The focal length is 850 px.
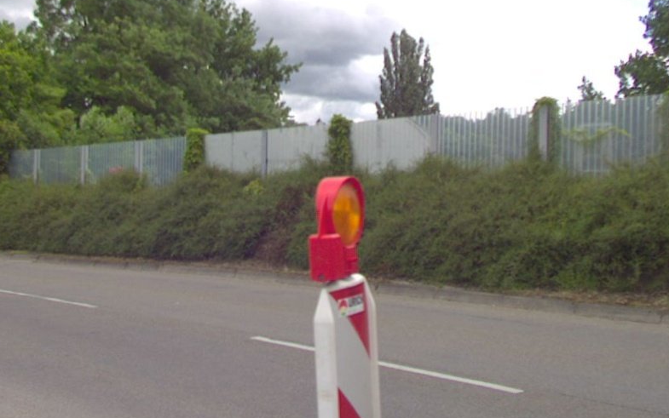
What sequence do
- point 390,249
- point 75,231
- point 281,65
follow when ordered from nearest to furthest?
point 390,249, point 75,231, point 281,65

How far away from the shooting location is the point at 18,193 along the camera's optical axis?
786 inches

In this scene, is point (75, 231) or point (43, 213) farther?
point (43, 213)

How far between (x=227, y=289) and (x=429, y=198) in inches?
136

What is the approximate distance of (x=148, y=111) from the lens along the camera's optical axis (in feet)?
99.0

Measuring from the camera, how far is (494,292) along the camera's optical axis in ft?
36.1

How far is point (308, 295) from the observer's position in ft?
35.1

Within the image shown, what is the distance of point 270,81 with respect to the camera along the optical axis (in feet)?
141

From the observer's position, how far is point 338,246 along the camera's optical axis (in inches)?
533

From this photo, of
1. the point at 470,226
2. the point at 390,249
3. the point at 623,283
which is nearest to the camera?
the point at 623,283

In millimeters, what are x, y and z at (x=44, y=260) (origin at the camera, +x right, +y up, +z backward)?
(-5634, -985, -16134)

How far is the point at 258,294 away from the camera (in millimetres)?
10793

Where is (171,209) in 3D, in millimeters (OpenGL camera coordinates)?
(-3167, -3, -16229)

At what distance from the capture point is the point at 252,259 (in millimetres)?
14311

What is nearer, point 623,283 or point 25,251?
point 623,283

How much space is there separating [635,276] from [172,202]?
8.98 meters

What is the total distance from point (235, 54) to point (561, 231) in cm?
3313

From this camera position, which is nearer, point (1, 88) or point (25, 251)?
point (25, 251)

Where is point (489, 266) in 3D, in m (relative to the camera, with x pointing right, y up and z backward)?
(2.00, -0.72, -11.44)

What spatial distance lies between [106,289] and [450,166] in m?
5.80

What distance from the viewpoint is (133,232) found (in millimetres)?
16788

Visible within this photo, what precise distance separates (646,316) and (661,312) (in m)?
0.29

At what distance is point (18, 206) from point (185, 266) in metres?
6.95
